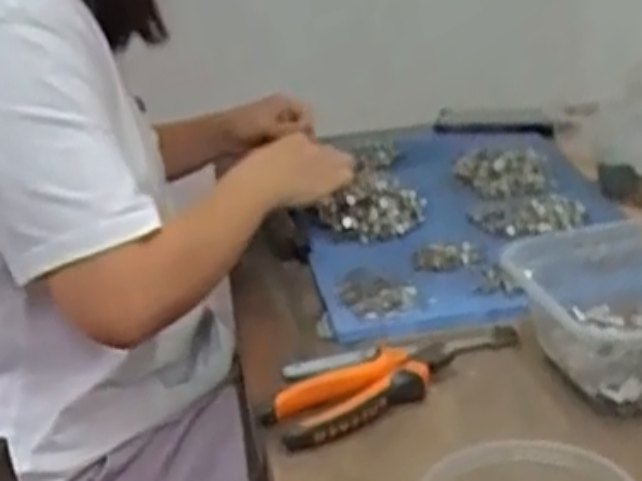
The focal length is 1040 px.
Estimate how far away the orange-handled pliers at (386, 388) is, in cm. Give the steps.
Opposite edges: (265, 426), (515, 330)
True size across the view ~ 19.3 cm
Apparent size = sqrt((515 - 265)**2 + (426 - 330)**2) = 268 px
Depth = focal length * true size / apparent size = 1040 * 19.3 / 268 = 74.9 cm
